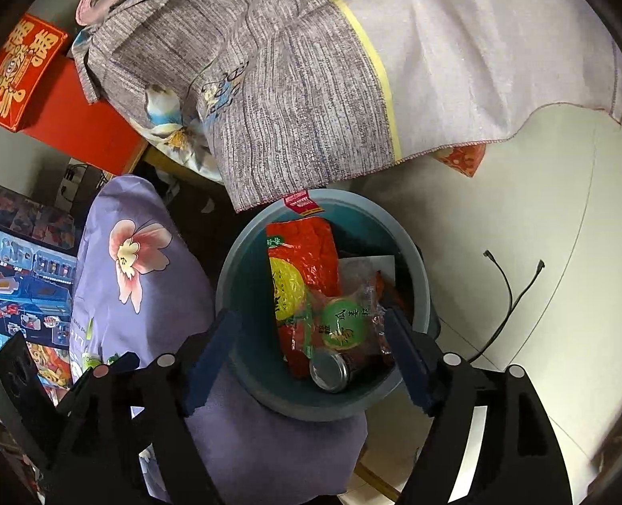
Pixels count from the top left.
further back: the surface at (459, 192) or the surface at (454, 66) ... the surface at (459, 192)
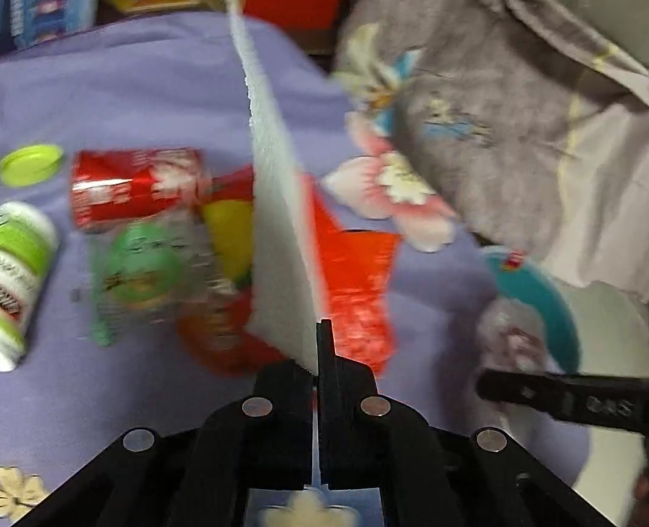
further back: the surface at (370, 294) or the surface at (387, 428) ... the surface at (370, 294)
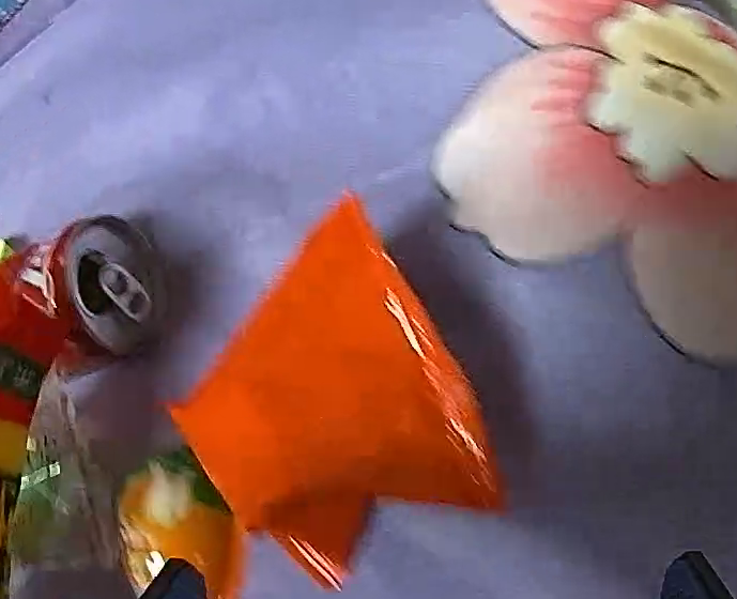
further back: the surface at (705, 504) or the surface at (448, 290) ... the surface at (448, 290)
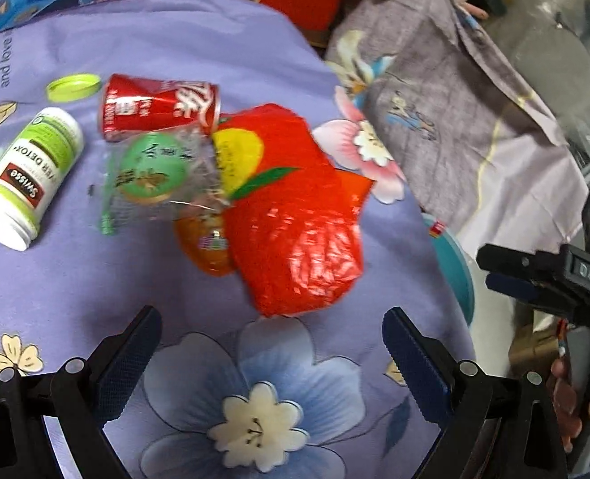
further back: the surface at (245, 320) or the surface at (296, 121) ... the surface at (296, 121)
